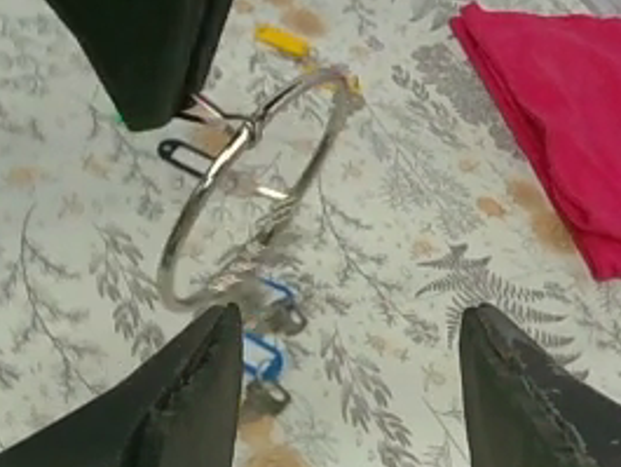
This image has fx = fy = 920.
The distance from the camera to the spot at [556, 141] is 71.9 cm.
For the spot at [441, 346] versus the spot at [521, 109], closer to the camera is the spot at [441, 346].
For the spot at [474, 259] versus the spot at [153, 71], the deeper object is the spot at [474, 259].
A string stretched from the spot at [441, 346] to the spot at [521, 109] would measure 26.0 cm.
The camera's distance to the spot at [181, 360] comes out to 11.6 cm.
